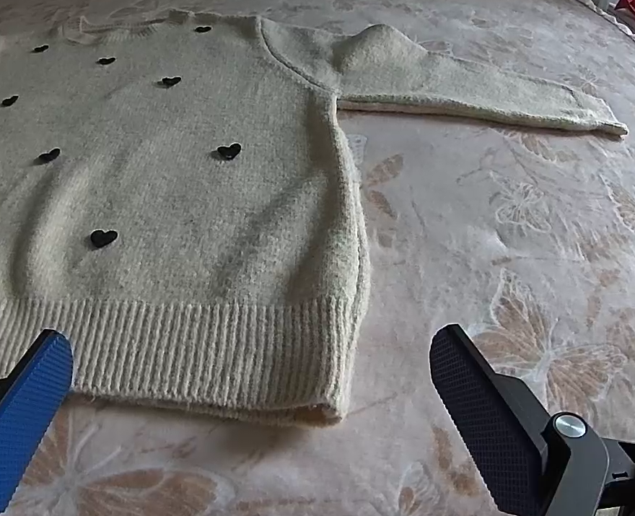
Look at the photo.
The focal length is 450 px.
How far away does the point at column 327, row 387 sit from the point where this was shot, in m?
Around 0.217 m.
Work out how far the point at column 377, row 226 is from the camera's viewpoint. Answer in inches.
13.0 in.
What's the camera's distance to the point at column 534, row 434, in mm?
Its depth is about 72 mm.
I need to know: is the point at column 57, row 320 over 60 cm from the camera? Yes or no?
no
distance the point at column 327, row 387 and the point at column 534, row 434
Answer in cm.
It's about 15.2 cm.
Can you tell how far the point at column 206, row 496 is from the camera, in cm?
Somewhere near 20.0 cm.
